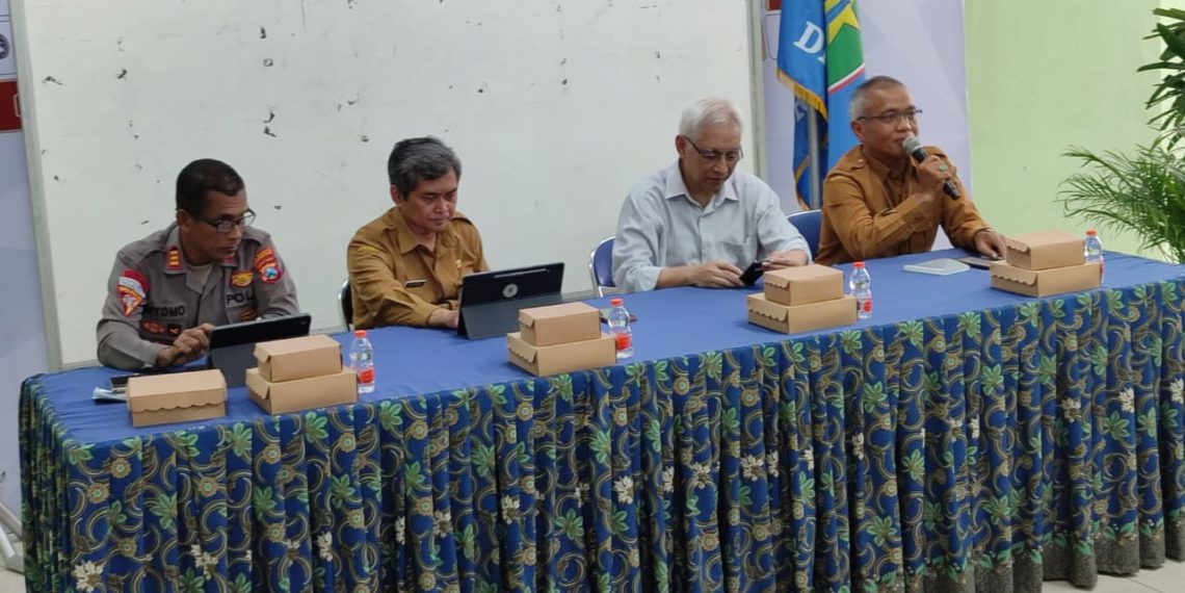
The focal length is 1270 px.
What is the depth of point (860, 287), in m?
3.033
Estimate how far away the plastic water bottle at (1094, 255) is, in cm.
329.9
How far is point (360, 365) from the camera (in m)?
2.598
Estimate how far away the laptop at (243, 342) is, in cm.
272.5
